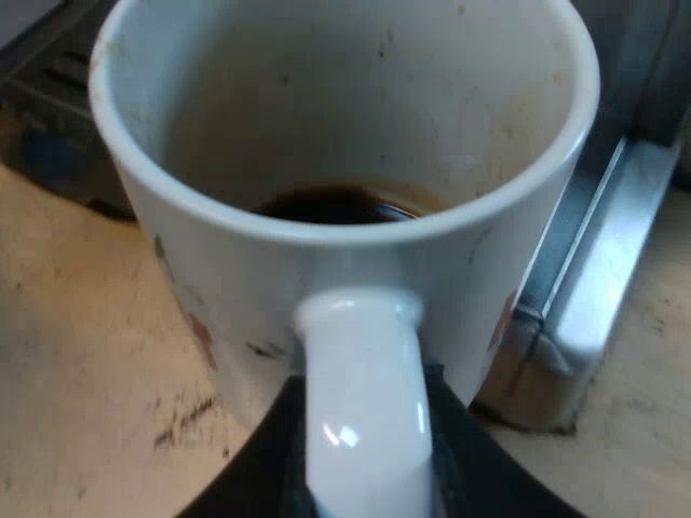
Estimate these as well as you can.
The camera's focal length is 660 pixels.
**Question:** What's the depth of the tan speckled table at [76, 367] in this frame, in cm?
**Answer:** 31.6cm.

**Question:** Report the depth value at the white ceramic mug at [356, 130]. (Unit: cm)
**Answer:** 16.9cm.

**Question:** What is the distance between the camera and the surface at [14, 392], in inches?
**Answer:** 12.2in.

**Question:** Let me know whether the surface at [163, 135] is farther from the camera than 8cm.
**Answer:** Yep.

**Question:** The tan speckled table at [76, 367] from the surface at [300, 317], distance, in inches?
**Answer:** 10.0in.

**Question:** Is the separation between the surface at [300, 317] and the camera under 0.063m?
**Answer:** Nope.

